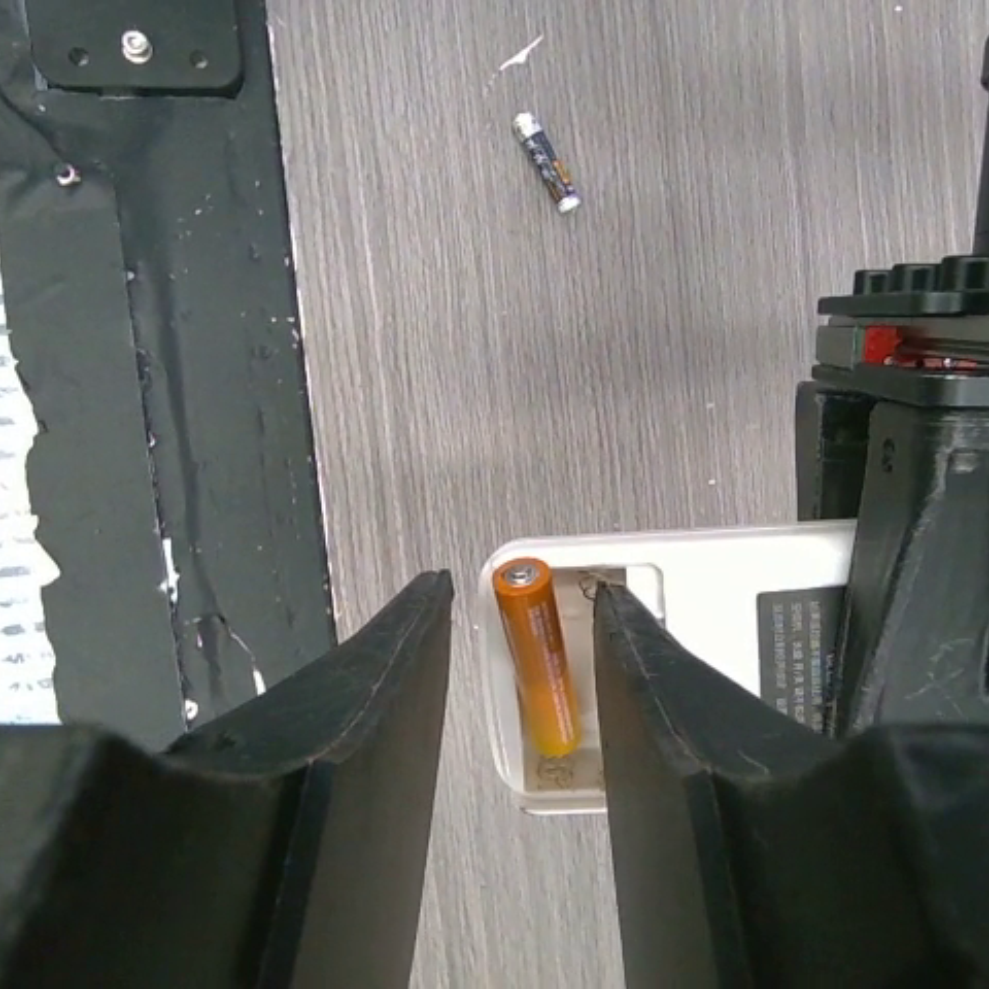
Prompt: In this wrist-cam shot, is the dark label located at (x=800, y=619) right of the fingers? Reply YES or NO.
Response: YES

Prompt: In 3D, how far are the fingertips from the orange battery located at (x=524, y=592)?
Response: 1.2 centimetres

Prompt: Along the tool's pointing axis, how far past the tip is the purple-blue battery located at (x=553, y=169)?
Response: 23.2 centimetres

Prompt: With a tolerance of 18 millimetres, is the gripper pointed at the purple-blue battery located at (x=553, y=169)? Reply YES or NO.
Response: NO

